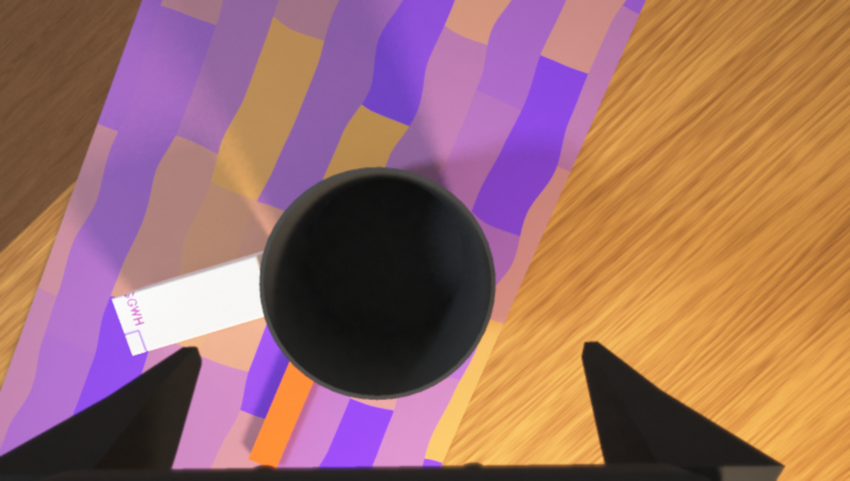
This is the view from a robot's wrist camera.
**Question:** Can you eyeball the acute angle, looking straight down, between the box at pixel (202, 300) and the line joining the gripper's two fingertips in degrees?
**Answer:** 16

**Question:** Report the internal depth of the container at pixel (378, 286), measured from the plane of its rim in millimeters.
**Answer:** 99

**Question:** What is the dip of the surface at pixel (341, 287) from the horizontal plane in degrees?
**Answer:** 0

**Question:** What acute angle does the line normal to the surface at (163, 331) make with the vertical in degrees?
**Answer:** 0

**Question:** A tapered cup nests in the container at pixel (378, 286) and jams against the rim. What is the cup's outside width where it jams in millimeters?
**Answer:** 100

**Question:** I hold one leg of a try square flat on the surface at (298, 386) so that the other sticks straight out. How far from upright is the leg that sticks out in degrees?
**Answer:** 0

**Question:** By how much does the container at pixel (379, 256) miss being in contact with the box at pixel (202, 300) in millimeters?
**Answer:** 13

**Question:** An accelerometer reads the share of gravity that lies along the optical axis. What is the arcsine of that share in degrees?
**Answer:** 84

